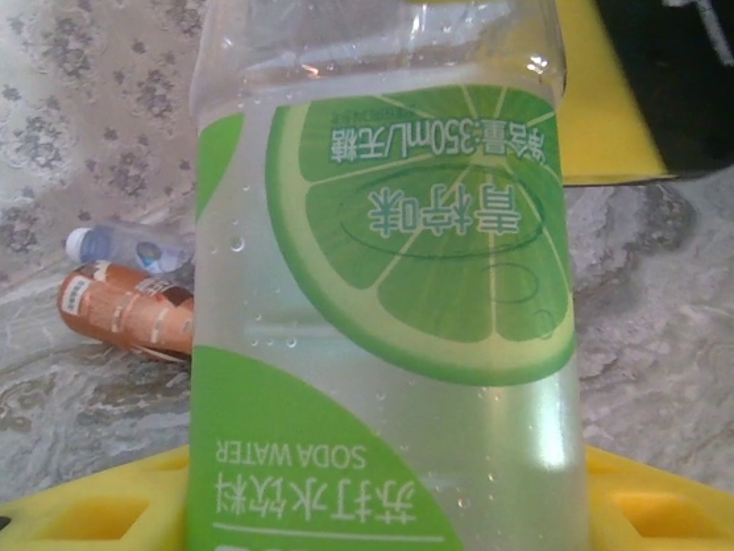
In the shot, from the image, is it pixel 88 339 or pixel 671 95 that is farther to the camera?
pixel 88 339

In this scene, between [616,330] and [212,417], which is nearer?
[212,417]

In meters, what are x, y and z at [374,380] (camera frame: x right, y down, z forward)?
(0.001, 0.012, 0.058)

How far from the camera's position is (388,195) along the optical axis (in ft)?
0.201

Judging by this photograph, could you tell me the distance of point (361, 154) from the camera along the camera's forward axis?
6.3 cm

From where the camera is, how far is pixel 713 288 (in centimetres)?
40.0

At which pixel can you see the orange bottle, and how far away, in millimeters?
(125,309), 366 millimeters

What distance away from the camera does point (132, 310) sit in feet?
1.199

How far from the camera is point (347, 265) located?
0.061 meters

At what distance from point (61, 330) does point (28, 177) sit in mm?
149

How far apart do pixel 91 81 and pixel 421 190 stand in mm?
511

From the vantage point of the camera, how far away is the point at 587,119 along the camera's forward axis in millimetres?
131

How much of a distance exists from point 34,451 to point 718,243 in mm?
555

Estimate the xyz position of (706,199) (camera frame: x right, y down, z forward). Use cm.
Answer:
(32.0, -7.1, 47.7)

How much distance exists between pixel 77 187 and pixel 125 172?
0.160 ft

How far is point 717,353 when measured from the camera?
0.358m

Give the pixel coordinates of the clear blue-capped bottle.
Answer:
(119, 245)

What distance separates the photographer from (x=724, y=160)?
0.128 m

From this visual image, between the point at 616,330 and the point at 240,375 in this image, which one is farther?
the point at 616,330
